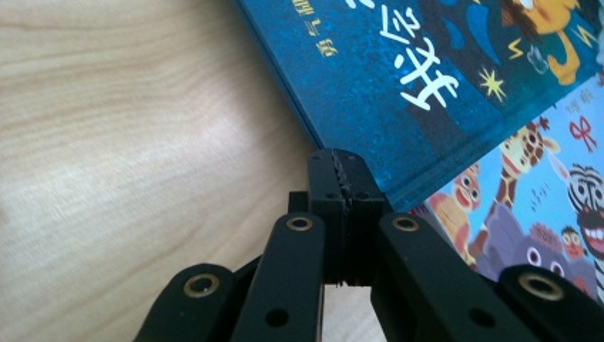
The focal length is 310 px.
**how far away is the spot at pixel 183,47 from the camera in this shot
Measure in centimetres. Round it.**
approx. 13 centimetres

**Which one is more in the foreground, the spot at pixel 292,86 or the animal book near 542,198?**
the spot at pixel 292,86

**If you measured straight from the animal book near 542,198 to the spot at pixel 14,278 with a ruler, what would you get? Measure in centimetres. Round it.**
approx. 22 centimetres

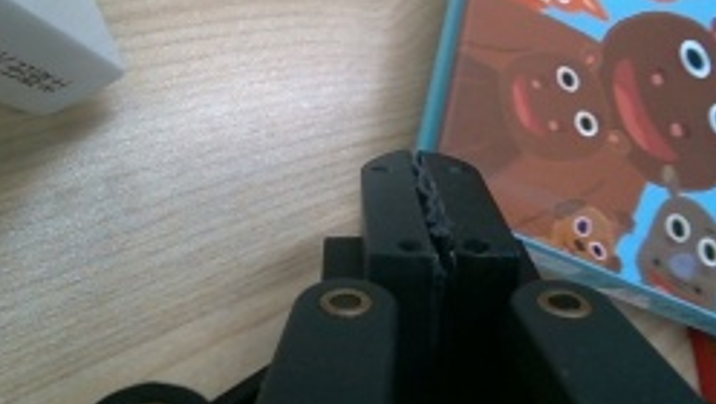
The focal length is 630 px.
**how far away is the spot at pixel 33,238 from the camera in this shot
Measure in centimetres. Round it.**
approx. 10 centimetres

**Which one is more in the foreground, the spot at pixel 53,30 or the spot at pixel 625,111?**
the spot at pixel 53,30

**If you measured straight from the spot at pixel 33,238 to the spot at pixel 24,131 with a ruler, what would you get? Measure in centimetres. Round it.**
approx. 2 centimetres

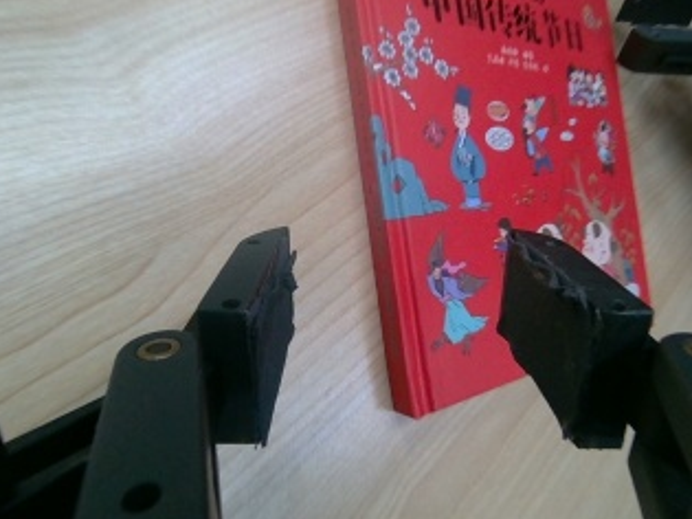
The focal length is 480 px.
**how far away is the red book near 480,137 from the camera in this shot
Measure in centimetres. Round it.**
approx. 19 centimetres

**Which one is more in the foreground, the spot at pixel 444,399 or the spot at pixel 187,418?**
the spot at pixel 187,418

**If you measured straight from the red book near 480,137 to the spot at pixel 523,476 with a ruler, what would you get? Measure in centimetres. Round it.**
approx. 15 centimetres

